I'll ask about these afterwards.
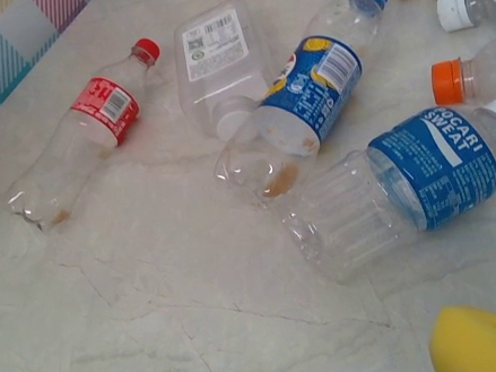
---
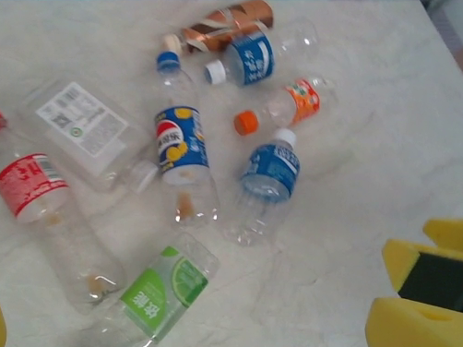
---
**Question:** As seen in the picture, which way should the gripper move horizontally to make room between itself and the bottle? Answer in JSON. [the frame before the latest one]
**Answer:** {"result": "right"}

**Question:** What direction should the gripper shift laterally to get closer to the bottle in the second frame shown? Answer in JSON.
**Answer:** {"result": "left"}

